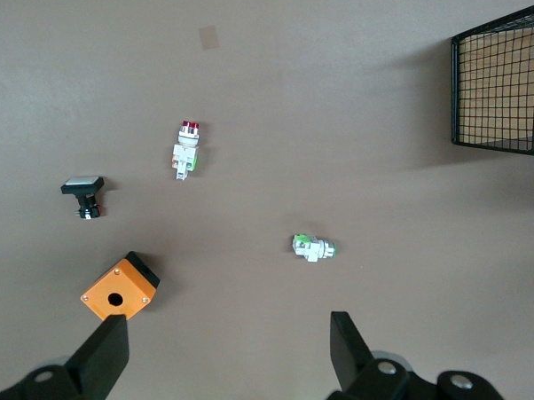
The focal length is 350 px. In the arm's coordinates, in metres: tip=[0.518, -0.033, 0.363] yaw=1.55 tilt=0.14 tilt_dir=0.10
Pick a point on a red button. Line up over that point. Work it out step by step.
Red button: pixel (185, 148)
Where the gripper would land: (241, 175)
Gap right in the picture ≈ -0.077 m
Gap up in the picture ≈ 0.046 m
Picture right, in the arm's axes = (cos(yaw), sin(yaw)) = (cos(1.55), sin(1.55)) = (0.021, 1.000)
Picture up, in the arm's axes = (-sin(yaw), cos(yaw)) = (-1.000, 0.021)
Move = gap right * picture right + gap up * picture up = -0.077 * (0.021, 1.000) + 0.046 * (-1.000, 0.021) = (-0.048, -0.076) m
Goal = tip + move = (0.518, -0.033) + (-0.048, -0.076) = (0.470, -0.109) m
Length of the move = sqrt((-0.048)^2 + (-0.076)^2) = 0.090 m
Lined up before moving (within 0.02 m)? 0.090 >= 0.02, so no
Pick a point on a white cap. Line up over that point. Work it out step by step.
White cap: pixel (83, 193)
Where the gripper would land: (241, 175)
Gap right in the picture ≈ -0.225 m
Gap up in the picture ≈ -0.014 m
Picture right, in the arm's axes = (cos(yaw), sin(yaw)) = (cos(1.55), sin(1.55)) = (0.021, 1.000)
Picture up, in the arm's axes = (-sin(yaw), cos(yaw)) = (-1.000, 0.021)
Move = gap right * picture right + gap up * picture up = -0.225 * (0.021, 1.000) + (-0.014) * (-1.000, 0.021) = (0.009, -0.225) m
Goal = tip + move = (0.518, -0.033) + (0.009, -0.225) = (0.527, -0.258) m
Length of the move = sqrt(0.009^2 + (-0.225)^2) = 0.225 m
Lined up before moving (within 0.02 m)? 0.225 >= 0.02, so no
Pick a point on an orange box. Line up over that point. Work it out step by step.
Orange box: pixel (120, 286)
Where the gripper would land: (241, 175)
Gap right in the picture ≈ -0.175 m
Gap up in the picture ≈ -0.143 m
Picture right, in the arm's axes = (cos(yaw), sin(yaw)) = (cos(1.55), sin(1.55)) = (0.021, 1.000)
Picture up, in the arm's axes = (-sin(yaw), cos(yaw)) = (-1.000, 0.021)
Move = gap right * picture right + gap up * picture up = -0.175 * (0.021, 1.000) + (-0.143) * (-1.000, 0.021) = (0.139, -0.178) m
Goal = tip + move = (0.518, -0.033) + (0.139, -0.178) = (0.657, -0.211) m
Length of the move = sqrt(0.139^2 + (-0.178)^2) = 0.226 m
Lined up before moving (within 0.02 m)? 0.226 >= 0.02, so no
